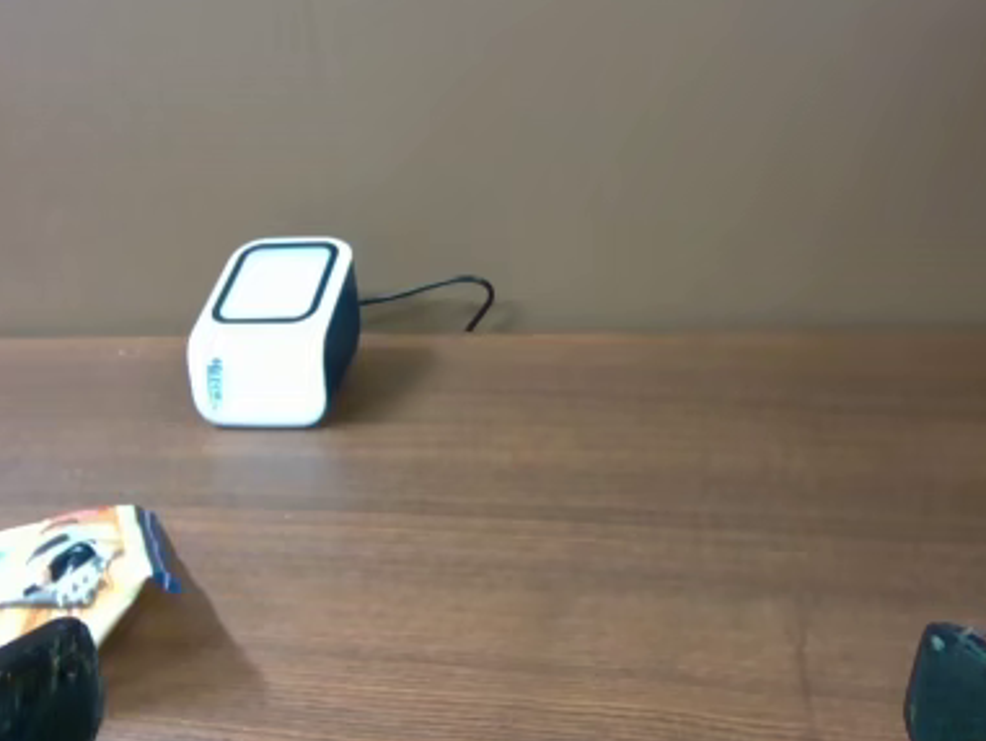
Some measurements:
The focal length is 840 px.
* **lateral correction for the small white box-shaped scanner:** left
* **TCP to the small white box-shaped scanner along tool axis (millimetres):** 396
